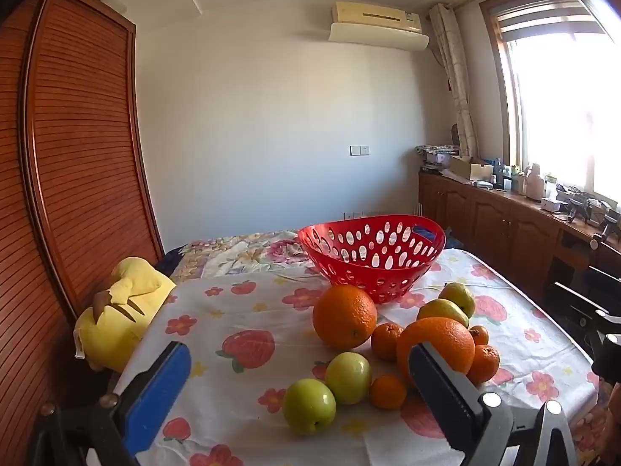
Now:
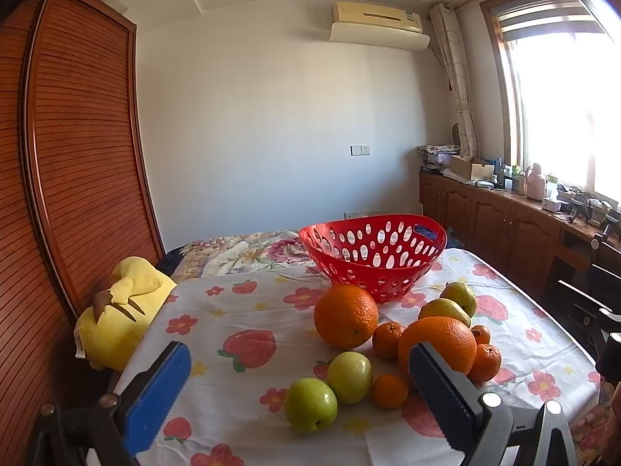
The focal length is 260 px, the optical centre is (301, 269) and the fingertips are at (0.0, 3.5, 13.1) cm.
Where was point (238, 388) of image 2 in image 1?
[237, 389]
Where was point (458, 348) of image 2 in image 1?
[456, 349]
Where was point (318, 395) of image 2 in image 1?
[317, 395]
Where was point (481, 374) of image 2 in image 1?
[480, 374]
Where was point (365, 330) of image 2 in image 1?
[364, 331]
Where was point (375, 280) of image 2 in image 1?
[374, 281]
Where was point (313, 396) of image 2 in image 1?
[312, 396]
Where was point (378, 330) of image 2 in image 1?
[377, 331]
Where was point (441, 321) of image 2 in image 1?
[439, 322]
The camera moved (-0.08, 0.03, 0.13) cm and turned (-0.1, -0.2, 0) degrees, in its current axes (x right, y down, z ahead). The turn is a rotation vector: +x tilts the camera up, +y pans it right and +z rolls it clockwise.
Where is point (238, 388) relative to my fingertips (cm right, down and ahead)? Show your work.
Same point in image 1: (237, 389)
Lens distortion: too large to triangulate
Depth ≈ 27.4 cm
Right of the camera ≈ -7.4 cm
Down from the camera ≈ 13.9 cm
Offset = (right, down, depth) - fingertips = (-7.4, 13.9, 27.4) - (0.0, 3.5, 13.1) = (-7.4, 10.4, 14.3) cm
Would closing now pinch that exact spot? no
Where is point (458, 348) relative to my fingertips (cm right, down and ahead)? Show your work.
Same point in image 1: (456, 349)
Lens distortion: too large to triangulate
Depth ≈ 20.5 cm
Right of the camera ≈ 14.8 cm
Down from the camera ≈ 7.4 cm
Offset = (right, down, depth) - fingertips = (14.8, 7.4, 20.5) - (0.0, 3.5, 13.1) = (14.8, 3.9, 7.4) cm
Would closing now pinch that exact spot? no
